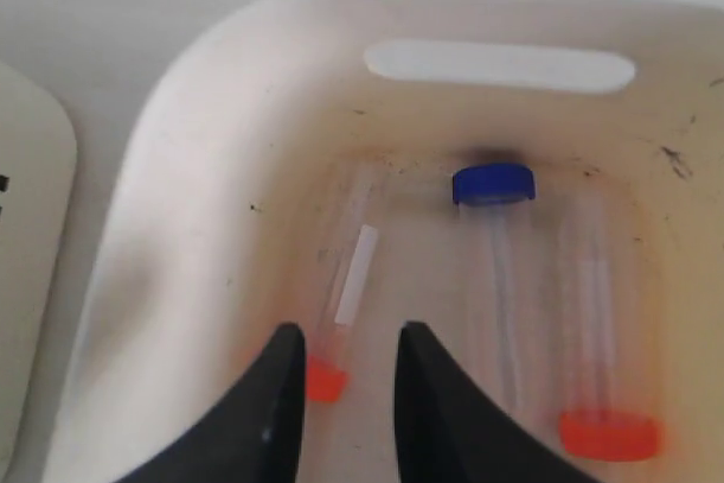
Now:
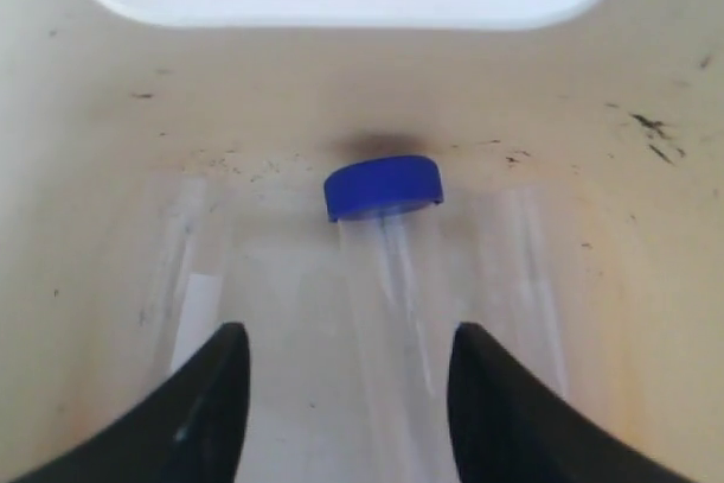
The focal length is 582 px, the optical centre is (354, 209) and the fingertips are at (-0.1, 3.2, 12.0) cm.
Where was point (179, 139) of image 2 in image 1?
[362, 139]
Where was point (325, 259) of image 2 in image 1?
[448, 231]
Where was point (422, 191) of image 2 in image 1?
[520, 190]
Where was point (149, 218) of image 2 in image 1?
[332, 191]
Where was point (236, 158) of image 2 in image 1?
[392, 156]
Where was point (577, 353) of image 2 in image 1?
[622, 317]
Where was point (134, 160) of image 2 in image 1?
[331, 150]
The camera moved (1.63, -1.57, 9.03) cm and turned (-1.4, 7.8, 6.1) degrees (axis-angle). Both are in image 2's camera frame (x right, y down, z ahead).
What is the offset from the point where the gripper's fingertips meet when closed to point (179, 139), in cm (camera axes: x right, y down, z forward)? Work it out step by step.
Match in image 1: (362, 139)
Lens distortion: small
Without the rotation = (362, 139) rotated by (1.4, -7.8, -6.1) degrees = (274, 128)
Shift in x = 274 - 179 = 95 px
Pixels from centre = 274 - 354 = -80 px
Depth = (focal length * move right - pixels from centre * move ahead) / shift = (582 * 1.63 - (-80) * 9.03) / 95 = (948.66 - (-722.4)) / 95 = 1671.06 / 95 = 17.6 cm
Right of the camera = (x - centre x) * depth / focal length = (179 - 354) * 17.6 / 582 = -5.3 cm
Down from the camera = (y - centre y) * depth / focal length = (139 - 209) * 17.6 / 582 = -2.1 cm
Offset = (right, down, depth) - fingertips = (-5.3, -2.1, 17.6) - (-0.1, 3.2, 12.0) = (-5.2, -5.3, 5.6) cm
Between the fingers? no
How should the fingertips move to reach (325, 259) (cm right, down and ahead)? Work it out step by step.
Match in image 1: (448, 231)
Lens distortion: small
Without the rotation = (448, 231) rotated by (1.4, -7.8, -6.1) degrees = (369, 211)
Shift in y = 211 - 259 = -48 px
Pixels from centre = 211 - 209 = 2 px
Depth = (focal length * move down - pixels from centre * move ahead) / shift = (582 * (-1.57) - 2 * 9.03) / (-48) = (-913.74 - 18.06) / (-48) = -931.8 / (-48) = 19.4 cm
Right of the camera = (x - centre x) * depth / focal length = (325 - 354) * 19.4 / 582 = -1.0 cm
Down from the camera = (y - centre y) * depth / focal length = (259 - 209) * 19.4 / 582 = 1.7 cm
Offset = (right, down, depth) - fingertips = (-1.0, 1.7, 19.4) - (-0.1, 3.2, 12.0) = (-0.9, -1.5, 7.4) cm
Between the fingers? no
